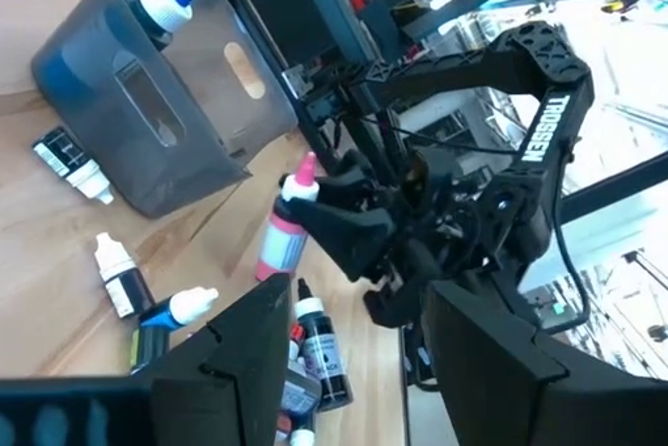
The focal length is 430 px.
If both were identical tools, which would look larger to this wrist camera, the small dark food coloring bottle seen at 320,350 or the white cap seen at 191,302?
the white cap
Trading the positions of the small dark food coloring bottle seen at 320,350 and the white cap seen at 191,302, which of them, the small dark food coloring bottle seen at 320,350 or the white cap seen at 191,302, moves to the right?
the white cap
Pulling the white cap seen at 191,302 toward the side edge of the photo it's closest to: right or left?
left
